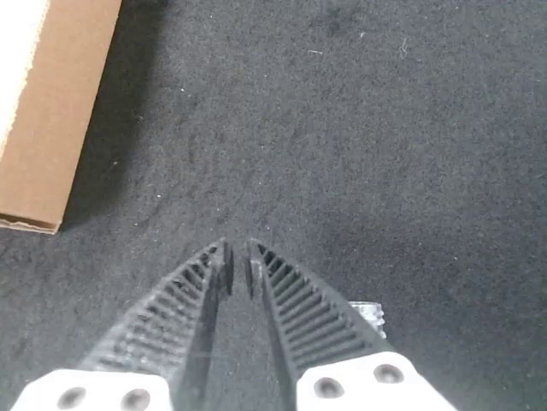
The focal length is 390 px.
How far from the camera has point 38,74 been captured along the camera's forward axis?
0.499 feet

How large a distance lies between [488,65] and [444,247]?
9.0 cm

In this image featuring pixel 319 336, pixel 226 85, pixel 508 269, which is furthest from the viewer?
pixel 226 85

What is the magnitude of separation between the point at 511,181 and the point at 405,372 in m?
0.134

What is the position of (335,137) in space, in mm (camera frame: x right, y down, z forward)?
(32, -30, 184)

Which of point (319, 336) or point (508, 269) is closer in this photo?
point (319, 336)

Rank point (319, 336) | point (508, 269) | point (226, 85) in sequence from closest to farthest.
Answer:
point (319, 336) < point (508, 269) < point (226, 85)

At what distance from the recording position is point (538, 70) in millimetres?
183

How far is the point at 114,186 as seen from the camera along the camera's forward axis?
18.9cm

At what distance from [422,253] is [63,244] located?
0.166 metres

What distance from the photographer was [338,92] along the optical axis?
0.619ft

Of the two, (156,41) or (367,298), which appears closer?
(367,298)

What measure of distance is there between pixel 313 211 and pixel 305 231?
10 millimetres

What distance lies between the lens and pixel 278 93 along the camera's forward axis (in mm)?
191

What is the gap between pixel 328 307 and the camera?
98 mm

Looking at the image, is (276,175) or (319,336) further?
(276,175)

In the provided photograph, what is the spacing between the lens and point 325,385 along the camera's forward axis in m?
0.076

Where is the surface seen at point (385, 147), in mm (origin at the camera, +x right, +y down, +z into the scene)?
(55, -25, 181)

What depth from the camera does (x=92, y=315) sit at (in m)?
0.178

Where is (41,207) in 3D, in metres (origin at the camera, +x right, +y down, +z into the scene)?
(-0.099, 0.003, 0.170)

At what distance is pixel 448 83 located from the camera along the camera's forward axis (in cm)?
18.5

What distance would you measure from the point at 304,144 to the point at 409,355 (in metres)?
0.103

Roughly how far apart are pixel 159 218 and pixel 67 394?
0.117 meters
